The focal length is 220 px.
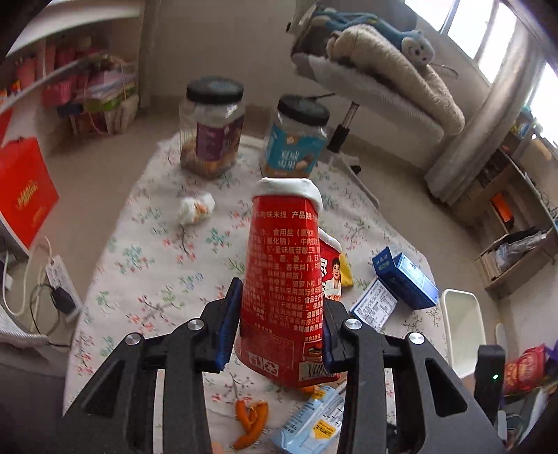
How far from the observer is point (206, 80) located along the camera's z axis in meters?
0.278

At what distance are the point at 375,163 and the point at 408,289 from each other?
1.183 meters

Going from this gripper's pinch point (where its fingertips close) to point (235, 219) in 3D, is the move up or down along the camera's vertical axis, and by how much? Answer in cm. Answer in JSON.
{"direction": "up", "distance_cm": 5.4}

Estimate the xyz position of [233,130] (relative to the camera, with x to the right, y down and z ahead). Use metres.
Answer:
(-0.069, -0.170, 0.329)

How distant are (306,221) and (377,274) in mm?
313

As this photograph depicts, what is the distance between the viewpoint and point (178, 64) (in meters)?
0.827

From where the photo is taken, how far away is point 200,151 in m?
0.326

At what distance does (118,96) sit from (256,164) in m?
0.902

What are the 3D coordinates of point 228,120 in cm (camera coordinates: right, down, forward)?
(-7.2, -17.1, 29.6)

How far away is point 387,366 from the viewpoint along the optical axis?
63 millimetres

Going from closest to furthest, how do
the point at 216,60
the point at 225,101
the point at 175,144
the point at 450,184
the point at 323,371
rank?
the point at 323,371 → the point at 225,101 → the point at 175,144 → the point at 216,60 → the point at 450,184

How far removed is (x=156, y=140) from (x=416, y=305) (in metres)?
1.101

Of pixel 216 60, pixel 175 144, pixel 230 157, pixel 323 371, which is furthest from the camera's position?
pixel 216 60

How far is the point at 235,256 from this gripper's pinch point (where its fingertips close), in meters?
0.174

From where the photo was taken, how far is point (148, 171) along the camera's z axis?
34.8cm

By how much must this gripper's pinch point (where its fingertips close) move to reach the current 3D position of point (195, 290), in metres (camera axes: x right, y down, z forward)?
(-0.099, 0.039, 0.120)

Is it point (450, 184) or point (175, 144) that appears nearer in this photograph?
point (175, 144)

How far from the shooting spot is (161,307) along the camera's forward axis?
223 millimetres

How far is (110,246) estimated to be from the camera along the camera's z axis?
9.53 inches

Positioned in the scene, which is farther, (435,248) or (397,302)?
(435,248)

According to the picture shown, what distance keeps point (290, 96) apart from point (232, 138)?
13.2 cm

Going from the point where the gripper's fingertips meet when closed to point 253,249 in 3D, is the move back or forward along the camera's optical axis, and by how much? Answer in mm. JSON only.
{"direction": "back", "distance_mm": 39}

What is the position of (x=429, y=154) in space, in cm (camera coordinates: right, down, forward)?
(116.0, -57.8, 123.0)

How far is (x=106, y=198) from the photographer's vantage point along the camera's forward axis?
22.67 inches

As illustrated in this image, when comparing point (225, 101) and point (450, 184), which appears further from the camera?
point (450, 184)

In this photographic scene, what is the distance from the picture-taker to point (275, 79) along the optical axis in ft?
3.142

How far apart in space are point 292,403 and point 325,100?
1.313m
